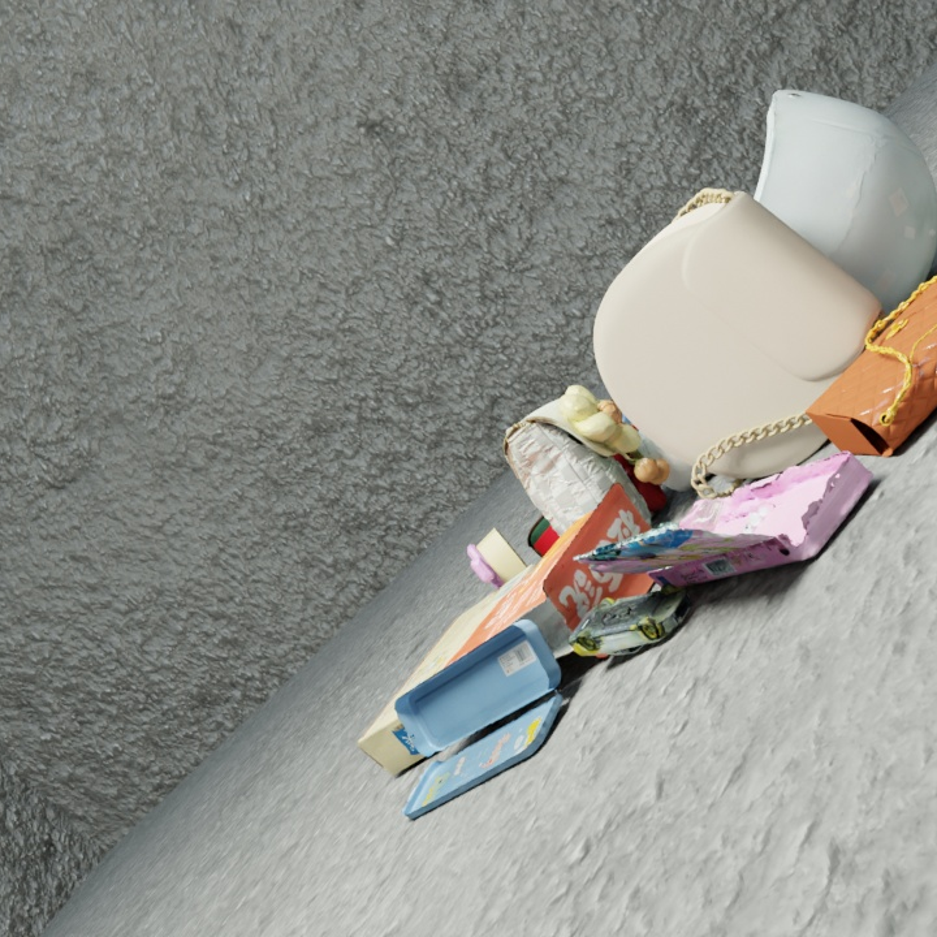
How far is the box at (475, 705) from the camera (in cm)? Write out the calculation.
Endpoints: (404, 806), (563, 702)
Physical size ~ 15.7 cm
Apparent size = sqrt((563 - 404)**2 + (806 - 702)**2) = 190 px
Focal length ~ 1190 px
Depth = focal length * physical size / apparent size = 1190 * 15.7 / 190 = 98.3 cm
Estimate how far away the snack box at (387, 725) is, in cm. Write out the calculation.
Endpoints: (529, 567), (377, 764)
Physical size ~ 25.4 cm
Apparent size = sqrt((529 - 377)**2 + (764 - 567)**2) = 249 px
Depth = focal length * physical size / apparent size = 1190 * 25.4 / 249 = 121.4 cm
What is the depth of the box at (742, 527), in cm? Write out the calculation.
Endpoints: (592, 569), (869, 471)
Physical size ~ 20.9 cm
Apparent size = sqrt((869 - 592)**2 + (569 - 471)**2) = 294 px
Depth = focal length * physical size / apparent size = 1190 * 20.9 / 294 = 84.6 cm
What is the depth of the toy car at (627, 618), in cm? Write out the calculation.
Endpoints: (570, 640), (685, 611)
Physical size ~ 9.0 cm
Apparent size = sqrt((685 - 570)**2 + (640 - 611)**2) = 119 px
Depth = focal length * physical size / apparent size = 1190 * 9.0 / 119 = 90.0 cm
